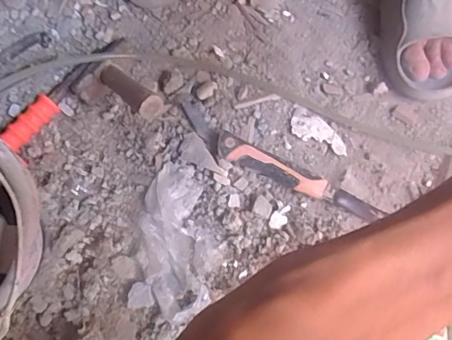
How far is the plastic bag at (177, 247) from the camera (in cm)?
54.9
